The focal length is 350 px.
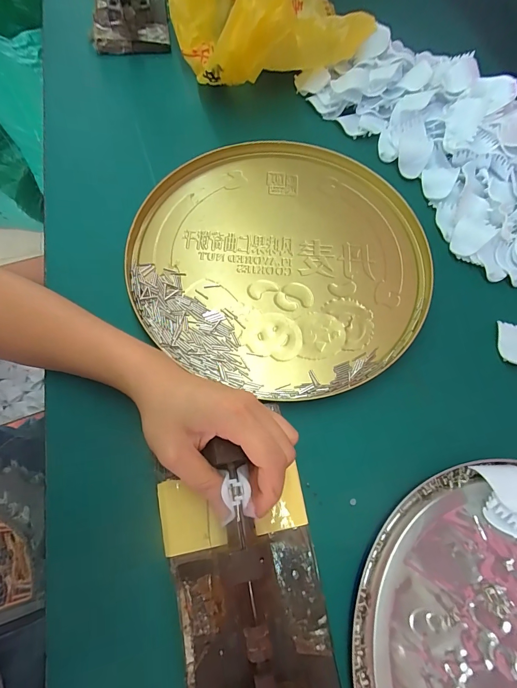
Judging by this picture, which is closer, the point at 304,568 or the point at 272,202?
the point at 304,568

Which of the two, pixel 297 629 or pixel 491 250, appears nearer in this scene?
pixel 297 629

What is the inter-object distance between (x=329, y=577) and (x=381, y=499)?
2.79 inches

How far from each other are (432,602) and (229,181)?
42.7 centimetres

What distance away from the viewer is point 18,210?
113.3cm

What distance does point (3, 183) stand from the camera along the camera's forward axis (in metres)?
1.101

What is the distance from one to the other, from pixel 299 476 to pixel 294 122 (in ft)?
1.606

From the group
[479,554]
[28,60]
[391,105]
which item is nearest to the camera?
[479,554]

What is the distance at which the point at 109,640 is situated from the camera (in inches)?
9.29

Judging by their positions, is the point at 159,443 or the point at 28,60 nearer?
the point at 159,443

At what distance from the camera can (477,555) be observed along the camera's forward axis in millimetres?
263

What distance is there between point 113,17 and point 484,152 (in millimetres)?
521

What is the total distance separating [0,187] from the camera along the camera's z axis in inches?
43.10

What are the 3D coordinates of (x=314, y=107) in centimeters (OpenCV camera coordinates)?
(7.6, -31.8, 47.0)

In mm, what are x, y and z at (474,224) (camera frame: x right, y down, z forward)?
(238, -132, 384)

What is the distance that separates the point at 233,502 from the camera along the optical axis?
0.748ft

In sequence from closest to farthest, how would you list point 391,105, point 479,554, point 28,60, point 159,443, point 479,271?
point 159,443 < point 479,554 < point 479,271 < point 391,105 < point 28,60

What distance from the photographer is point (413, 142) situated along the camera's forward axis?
1.400 ft

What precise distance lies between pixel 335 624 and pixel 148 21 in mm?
753

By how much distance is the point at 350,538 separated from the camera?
0.884 ft

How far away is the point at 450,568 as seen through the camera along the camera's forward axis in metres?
0.258

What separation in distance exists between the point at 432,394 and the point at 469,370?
0.048 meters

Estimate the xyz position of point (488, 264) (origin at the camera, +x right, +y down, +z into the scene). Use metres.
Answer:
(0.245, -0.085, 0.371)
